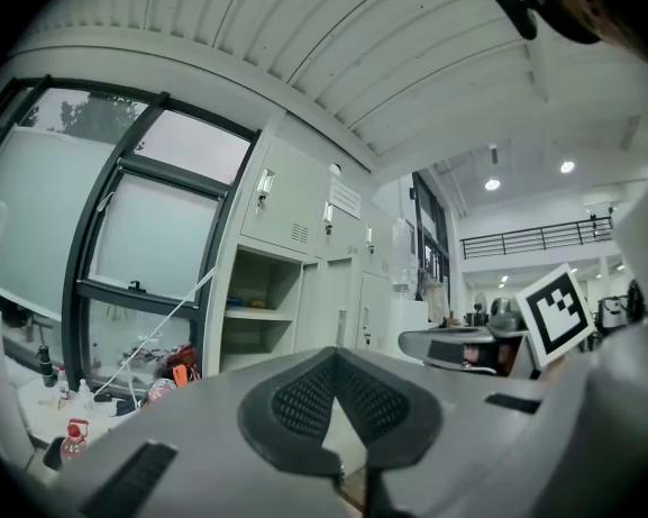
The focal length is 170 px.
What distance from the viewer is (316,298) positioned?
0.53m

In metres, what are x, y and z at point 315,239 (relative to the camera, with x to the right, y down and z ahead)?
(-0.036, -0.077, 0.678)

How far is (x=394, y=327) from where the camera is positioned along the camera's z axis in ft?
2.94

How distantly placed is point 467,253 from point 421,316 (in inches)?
235.17

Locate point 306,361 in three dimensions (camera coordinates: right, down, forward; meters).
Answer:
(-0.011, 0.058, 0.087)

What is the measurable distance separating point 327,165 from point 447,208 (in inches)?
223.94

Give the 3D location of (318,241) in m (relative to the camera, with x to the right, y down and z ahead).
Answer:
(-0.023, -0.073, 0.688)

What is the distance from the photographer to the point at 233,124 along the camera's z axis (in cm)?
120.2

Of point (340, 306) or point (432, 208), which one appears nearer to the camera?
point (340, 306)

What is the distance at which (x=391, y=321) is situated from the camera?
0.93 metres

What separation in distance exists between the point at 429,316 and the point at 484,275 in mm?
4295

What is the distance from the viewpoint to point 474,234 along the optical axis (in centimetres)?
492.8

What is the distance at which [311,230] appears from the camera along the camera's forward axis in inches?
26.49

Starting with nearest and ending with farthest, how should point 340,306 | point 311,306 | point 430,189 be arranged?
point 340,306
point 311,306
point 430,189

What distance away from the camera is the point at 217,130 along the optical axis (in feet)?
3.77

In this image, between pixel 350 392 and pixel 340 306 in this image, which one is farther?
pixel 340 306

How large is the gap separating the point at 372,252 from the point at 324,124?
1291 millimetres

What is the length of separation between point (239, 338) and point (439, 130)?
7.338 ft

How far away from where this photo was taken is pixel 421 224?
3243 millimetres

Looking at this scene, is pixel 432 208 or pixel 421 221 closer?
pixel 421 221

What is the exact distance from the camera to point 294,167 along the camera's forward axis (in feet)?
2.16

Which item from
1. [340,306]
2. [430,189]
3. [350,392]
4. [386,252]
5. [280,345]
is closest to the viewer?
[350,392]

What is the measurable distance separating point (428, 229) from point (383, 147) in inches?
113.41
